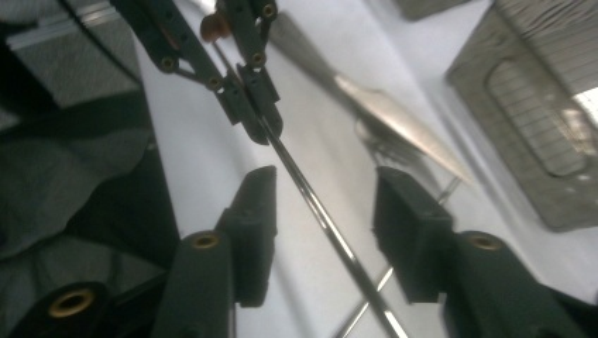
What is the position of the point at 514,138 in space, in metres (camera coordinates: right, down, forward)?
(0.151, -0.021, 0.213)

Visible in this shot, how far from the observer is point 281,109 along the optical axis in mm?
252

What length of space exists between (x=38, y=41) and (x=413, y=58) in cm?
134.1

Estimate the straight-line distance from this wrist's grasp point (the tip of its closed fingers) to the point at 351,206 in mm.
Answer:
117

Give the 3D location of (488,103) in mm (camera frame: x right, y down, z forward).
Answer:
(140, -48, 224)

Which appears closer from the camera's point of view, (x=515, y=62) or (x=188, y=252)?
(x=188, y=252)

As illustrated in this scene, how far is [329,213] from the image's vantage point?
0.729 ft

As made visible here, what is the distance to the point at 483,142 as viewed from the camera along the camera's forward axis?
239 mm

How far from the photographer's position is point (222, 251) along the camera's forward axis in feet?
0.209

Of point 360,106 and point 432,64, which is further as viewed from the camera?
point 432,64

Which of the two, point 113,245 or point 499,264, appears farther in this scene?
point 113,245

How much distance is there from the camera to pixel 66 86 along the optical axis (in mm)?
1006

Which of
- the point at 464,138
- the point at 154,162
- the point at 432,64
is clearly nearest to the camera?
the point at 464,138

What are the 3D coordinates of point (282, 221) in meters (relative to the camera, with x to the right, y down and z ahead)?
(-0.011, 0.038, 0.220)

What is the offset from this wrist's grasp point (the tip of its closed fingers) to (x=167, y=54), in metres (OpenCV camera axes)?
(-0.068, -0.058, 0.024)

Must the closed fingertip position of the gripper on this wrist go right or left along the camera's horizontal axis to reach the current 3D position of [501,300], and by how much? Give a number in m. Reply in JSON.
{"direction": "right", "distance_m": 0.025}

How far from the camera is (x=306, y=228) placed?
8.60 inches

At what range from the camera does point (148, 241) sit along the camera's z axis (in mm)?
269

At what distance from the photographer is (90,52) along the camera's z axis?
1052 millimetres

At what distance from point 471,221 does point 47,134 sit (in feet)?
1.378

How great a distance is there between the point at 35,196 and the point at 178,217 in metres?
0.145

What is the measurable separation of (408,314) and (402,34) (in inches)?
9.18

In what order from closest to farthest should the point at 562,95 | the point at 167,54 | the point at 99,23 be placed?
the point at 167,54 < the point at 562,95 < the point at 99,23

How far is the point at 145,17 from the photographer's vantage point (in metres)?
0.106

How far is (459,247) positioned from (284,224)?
16.1 cm

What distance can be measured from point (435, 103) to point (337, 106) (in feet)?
0.265

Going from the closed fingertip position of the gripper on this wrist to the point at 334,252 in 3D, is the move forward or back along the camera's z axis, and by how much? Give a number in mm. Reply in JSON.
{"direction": "forward", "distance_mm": 100}
